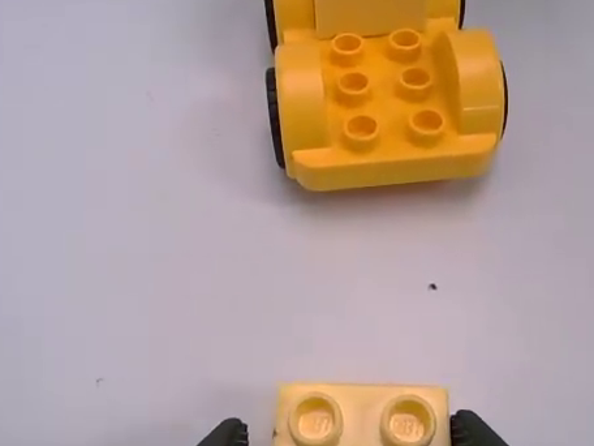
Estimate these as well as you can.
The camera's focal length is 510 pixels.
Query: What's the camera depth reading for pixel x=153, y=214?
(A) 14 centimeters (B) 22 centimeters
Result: (A) 14 centimeters
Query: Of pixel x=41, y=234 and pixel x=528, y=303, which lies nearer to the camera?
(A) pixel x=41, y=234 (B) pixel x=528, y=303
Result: (B) pixel x=528, y=303
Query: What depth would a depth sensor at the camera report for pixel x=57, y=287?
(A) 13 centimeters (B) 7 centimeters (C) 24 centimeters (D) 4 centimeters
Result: (A) 13 centimeters
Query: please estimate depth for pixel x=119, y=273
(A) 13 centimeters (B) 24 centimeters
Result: (A) 13 centimeters
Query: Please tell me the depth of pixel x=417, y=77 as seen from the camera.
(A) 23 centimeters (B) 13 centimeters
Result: (B) 13 centimeters
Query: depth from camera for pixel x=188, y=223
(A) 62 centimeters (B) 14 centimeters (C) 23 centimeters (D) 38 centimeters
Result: (B) 14 centimeters
